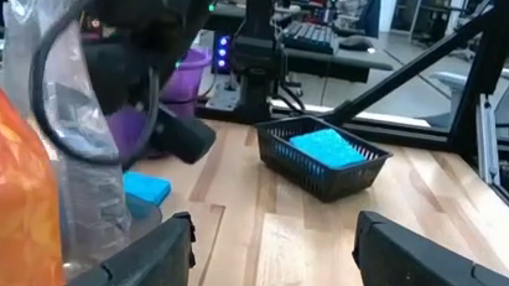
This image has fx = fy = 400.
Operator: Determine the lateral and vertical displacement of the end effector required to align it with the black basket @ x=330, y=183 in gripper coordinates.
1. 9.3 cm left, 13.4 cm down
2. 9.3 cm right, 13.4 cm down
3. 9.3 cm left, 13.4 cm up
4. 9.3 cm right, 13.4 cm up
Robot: 2. 9.3 cm right, 13.4 cm down
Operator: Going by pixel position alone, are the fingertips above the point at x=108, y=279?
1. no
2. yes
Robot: 2. yes
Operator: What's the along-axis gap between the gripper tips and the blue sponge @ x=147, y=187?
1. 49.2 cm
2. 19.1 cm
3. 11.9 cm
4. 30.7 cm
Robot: 4. 30.7 cm
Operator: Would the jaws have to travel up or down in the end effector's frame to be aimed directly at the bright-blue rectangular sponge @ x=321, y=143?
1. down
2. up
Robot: 1. down
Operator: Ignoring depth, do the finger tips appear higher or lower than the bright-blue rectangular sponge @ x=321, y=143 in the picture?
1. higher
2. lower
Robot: 2. lower
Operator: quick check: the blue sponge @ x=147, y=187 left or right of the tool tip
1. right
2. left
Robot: 2. left
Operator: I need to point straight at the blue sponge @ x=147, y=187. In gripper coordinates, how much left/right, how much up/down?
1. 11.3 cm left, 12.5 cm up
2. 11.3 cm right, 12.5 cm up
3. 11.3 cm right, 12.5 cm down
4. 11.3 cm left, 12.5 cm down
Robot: 4. 11.3 cm left, 12.5 cm down
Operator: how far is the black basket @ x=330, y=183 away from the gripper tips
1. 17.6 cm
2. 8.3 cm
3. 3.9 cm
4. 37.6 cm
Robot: 4. 37.6 cm
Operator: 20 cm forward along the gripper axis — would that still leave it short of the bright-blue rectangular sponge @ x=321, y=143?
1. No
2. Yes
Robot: 2. Yes
